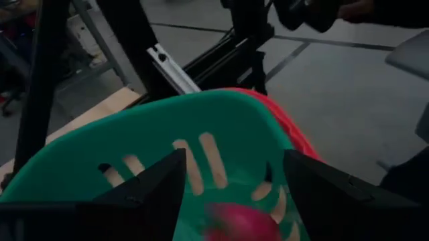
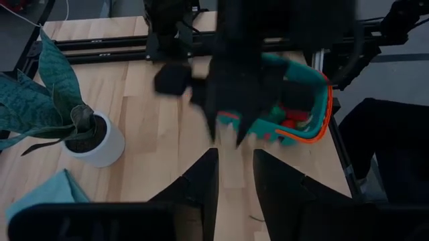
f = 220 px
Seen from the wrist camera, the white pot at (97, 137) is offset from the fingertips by 0.233 metres left.
